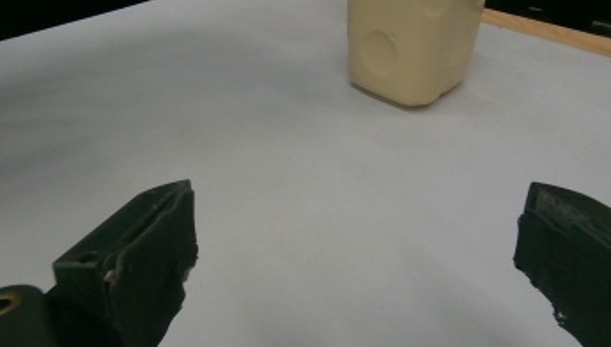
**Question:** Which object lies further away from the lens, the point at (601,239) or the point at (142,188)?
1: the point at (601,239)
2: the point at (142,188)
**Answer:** 2

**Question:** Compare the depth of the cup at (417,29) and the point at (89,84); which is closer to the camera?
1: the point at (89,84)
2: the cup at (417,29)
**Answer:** 2

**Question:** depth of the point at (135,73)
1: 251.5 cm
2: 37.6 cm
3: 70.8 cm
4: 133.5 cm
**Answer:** 2

